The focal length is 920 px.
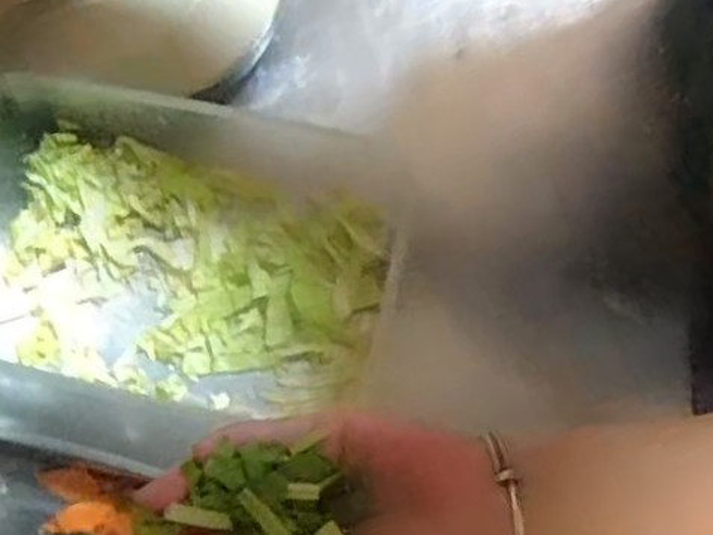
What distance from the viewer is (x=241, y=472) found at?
0.317m

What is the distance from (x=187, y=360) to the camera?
1.582ft

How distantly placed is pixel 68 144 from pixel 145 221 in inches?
2.35

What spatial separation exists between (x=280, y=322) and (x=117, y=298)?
93 mm

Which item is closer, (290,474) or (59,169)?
(290,474)

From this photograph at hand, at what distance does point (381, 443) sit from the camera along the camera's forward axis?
0.328 metres

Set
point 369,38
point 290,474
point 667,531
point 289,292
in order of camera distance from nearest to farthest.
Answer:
point 667,531 → point 290,474 → point 289,292 → point 369,38

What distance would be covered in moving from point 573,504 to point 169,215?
0.944 ft

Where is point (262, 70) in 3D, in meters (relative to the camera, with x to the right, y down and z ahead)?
(-0.055, -0.112, 0.531)

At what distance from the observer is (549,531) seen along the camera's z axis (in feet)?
0.992

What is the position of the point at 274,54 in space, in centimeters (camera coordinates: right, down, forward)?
(-4.8, -12.3, 53.7)

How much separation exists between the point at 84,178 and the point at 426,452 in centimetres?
26.8

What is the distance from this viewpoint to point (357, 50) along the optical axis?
544 mm

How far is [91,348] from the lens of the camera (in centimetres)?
48.3

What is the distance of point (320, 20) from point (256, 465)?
312 millimetres

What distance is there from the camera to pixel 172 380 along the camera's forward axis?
0.479 meters

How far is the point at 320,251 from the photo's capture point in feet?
1.624

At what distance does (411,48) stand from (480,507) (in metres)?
0.309

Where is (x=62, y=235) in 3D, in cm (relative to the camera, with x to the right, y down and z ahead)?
(-16.3, -1.8, 49.7)

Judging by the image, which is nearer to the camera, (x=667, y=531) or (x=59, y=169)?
(x=667, y=531)

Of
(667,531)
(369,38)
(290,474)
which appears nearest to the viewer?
(667,531)

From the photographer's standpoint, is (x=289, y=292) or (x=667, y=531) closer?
(x=667, y=531)

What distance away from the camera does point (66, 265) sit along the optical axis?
501mm
